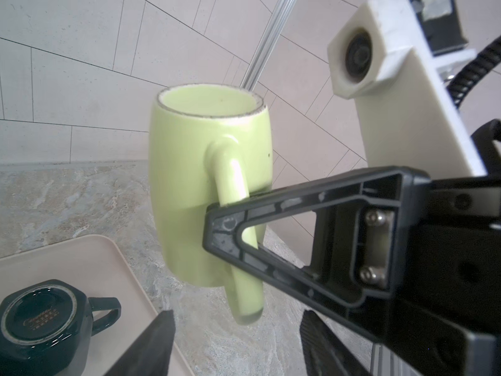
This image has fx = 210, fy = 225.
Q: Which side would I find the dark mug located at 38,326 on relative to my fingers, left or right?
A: Left.
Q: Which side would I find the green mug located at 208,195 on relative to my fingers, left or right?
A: Left.
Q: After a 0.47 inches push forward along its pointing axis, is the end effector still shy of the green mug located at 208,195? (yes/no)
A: Yes.
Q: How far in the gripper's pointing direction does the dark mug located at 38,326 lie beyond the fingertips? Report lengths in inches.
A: About 1.7 inches.
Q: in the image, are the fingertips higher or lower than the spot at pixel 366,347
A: Higher.
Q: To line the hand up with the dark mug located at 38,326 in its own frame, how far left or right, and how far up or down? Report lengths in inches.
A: 6.3 inches left, 2.9 inches down.
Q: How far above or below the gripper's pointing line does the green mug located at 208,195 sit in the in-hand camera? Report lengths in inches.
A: 1.8 inches up.
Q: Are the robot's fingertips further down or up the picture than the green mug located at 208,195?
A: Down.
